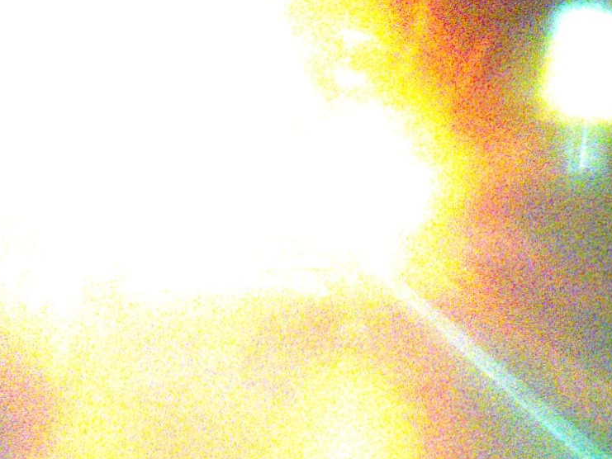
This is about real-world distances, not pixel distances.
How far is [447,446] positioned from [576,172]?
2815 centimetres

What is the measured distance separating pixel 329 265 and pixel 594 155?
78.8 ft

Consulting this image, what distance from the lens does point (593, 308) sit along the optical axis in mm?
40152

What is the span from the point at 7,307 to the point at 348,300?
2019 mm

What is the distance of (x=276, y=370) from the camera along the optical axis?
16.1 meters

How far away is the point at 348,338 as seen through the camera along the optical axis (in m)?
16.7

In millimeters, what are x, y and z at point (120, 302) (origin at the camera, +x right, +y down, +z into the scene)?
(-1077, 420, 16445)

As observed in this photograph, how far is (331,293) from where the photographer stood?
16.7 meters

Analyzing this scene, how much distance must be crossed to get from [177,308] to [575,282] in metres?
24.1

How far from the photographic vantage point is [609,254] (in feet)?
132

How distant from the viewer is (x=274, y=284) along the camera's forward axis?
16.4m

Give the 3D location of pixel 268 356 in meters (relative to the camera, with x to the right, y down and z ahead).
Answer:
(-0.22, 0.74, 16.54)

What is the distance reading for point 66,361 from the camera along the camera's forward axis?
610 inches

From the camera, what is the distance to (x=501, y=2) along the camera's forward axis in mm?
40129

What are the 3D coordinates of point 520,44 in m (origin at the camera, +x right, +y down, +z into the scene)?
(3.04, -2.60, 40.12)

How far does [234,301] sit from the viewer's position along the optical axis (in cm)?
1645
